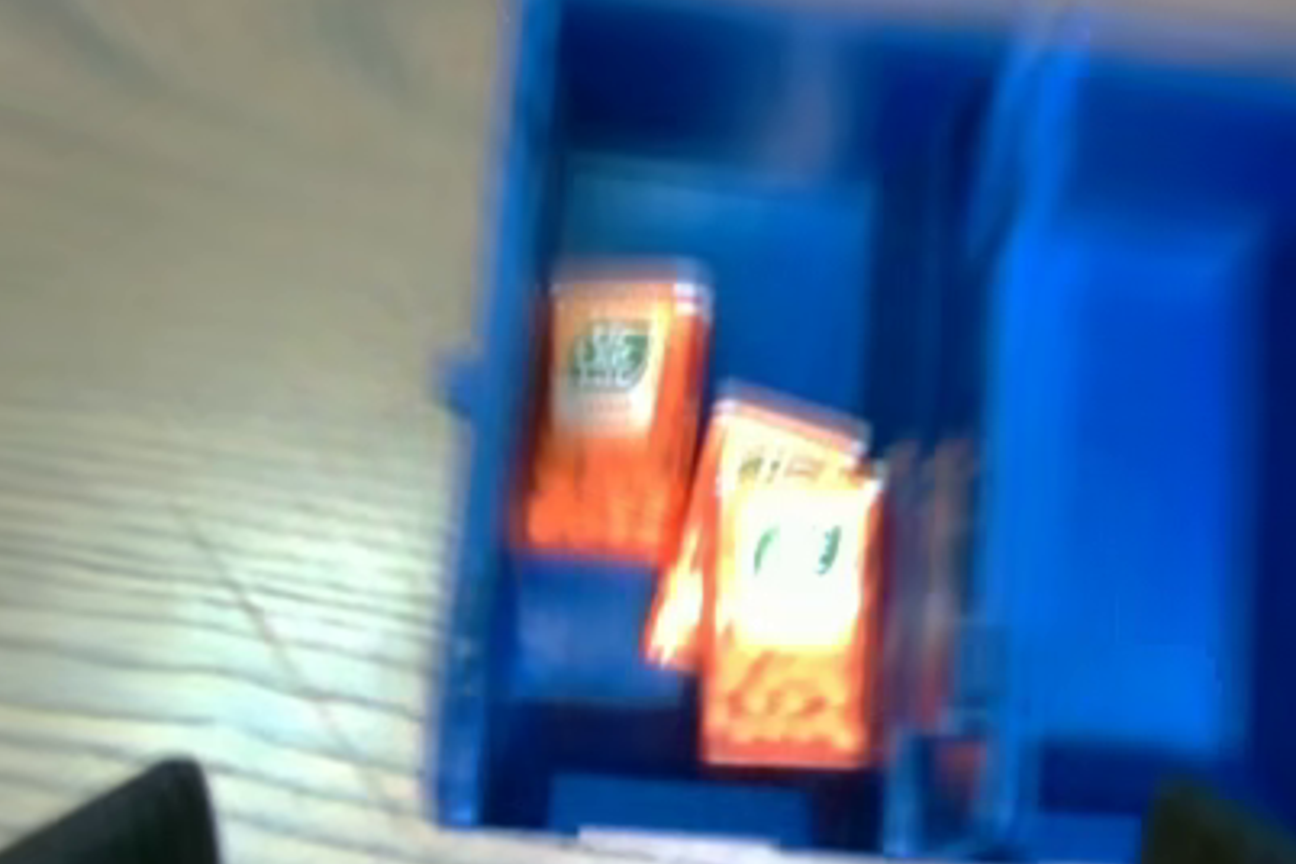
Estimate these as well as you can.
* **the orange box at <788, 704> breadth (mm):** 39
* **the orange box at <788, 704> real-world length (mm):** 64
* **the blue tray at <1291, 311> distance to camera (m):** 0.261
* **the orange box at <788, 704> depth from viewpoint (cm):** 23.3
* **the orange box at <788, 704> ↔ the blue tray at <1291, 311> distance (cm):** 16.2
